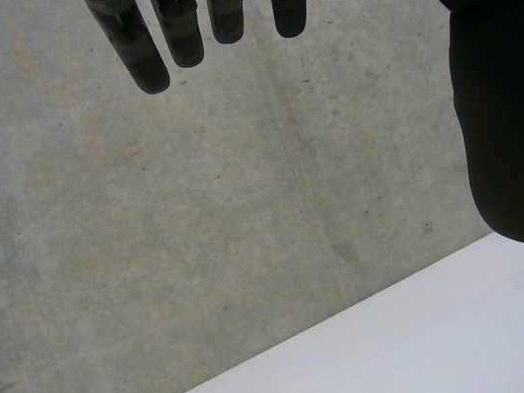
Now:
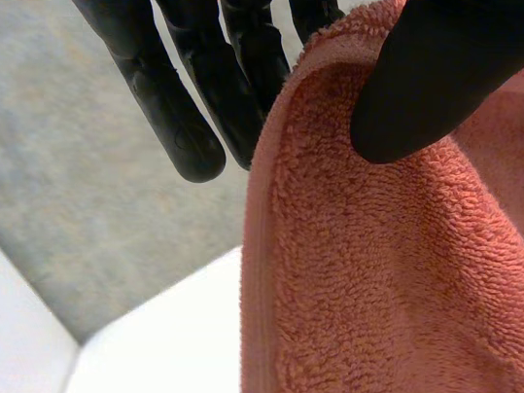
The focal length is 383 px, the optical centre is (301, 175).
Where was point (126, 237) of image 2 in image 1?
[109, 346]
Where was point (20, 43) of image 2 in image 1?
[40, 130]
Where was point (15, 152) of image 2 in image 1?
[8, 240]
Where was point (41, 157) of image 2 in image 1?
[34, 247]
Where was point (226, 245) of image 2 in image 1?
[220, 365]
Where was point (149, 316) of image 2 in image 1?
out of view
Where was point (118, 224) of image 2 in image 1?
[102, 329]
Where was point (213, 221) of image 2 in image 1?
[209, 335]
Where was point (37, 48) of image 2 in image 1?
[55, 136]
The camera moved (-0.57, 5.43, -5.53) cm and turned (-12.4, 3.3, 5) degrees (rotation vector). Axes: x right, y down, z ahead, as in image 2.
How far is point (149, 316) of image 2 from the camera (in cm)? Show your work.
Same point in image 1: out of view, so can't triangulate
Depth by eye ≈ 65.7 cm
